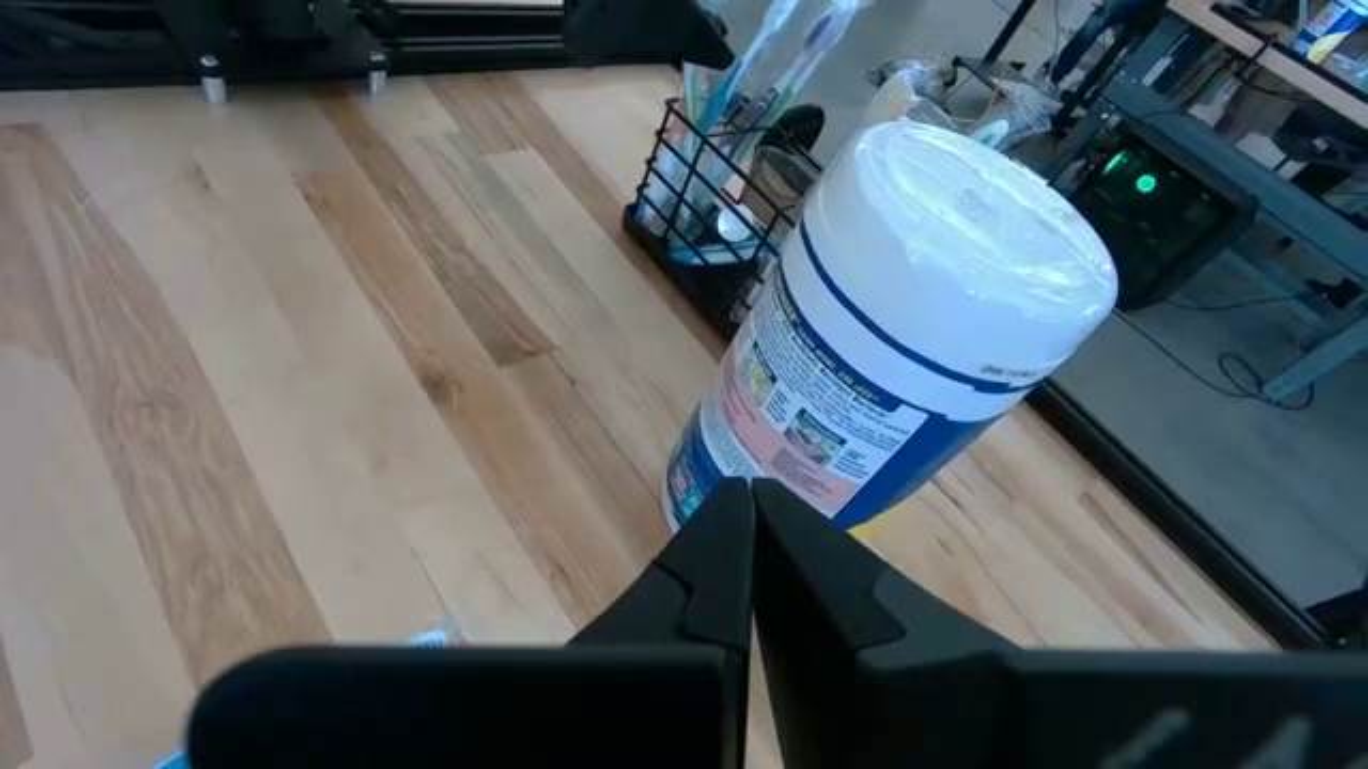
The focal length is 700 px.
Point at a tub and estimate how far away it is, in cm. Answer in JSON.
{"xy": [898, 321], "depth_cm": 21.9}
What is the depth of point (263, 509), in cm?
30.1
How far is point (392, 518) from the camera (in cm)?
31.8
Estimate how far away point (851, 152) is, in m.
0.238
